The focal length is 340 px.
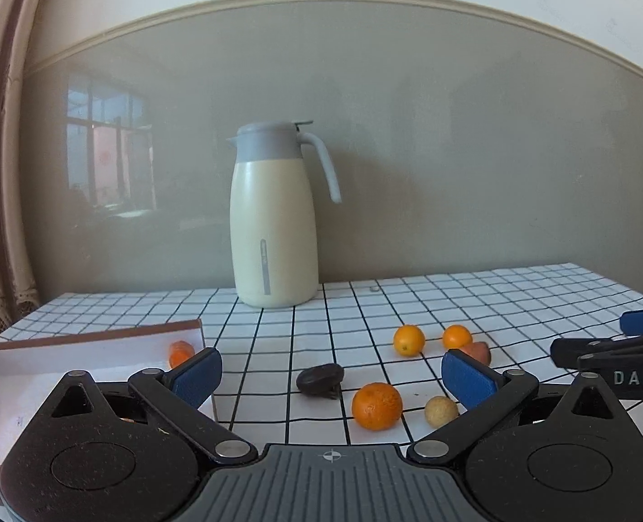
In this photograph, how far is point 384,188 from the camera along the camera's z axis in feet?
1.95

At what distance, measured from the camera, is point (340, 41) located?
1.743 ft

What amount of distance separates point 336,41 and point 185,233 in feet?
1.49

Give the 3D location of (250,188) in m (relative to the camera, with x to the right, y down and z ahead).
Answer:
(-0.099, -0.101, 0.461)

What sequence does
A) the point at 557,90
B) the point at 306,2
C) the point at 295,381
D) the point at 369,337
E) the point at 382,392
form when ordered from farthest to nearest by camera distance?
the point at 557,90 > the point at 306,2 > the point at 369,337 > the point at 295,381 > the point at 382,392

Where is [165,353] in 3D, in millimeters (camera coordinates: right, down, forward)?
(-174, 102, 339)

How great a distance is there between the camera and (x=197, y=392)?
109mm

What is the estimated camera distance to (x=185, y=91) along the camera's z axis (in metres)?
0.54

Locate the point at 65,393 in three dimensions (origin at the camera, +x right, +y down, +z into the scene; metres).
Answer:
(-0.073, 0.036, 0.070)

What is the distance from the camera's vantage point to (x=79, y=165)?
55.5cm

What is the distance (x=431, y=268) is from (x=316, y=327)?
30.1 cm

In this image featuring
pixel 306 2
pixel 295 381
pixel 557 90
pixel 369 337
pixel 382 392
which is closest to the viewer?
pixel 382 392

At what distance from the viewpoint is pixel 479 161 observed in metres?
0.59

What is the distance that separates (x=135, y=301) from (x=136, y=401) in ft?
1.78

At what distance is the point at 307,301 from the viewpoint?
0.52 meters

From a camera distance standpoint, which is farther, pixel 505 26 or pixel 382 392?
pixel 505 26

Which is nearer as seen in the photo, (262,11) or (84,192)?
(262,11)

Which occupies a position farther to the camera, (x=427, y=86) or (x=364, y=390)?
(x=427, y=86)

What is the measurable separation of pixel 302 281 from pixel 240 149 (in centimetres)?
21.6

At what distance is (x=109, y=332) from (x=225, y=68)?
1.599ft

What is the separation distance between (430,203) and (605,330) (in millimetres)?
383

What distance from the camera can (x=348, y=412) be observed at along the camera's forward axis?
264mm

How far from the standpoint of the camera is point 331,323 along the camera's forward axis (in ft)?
1.45
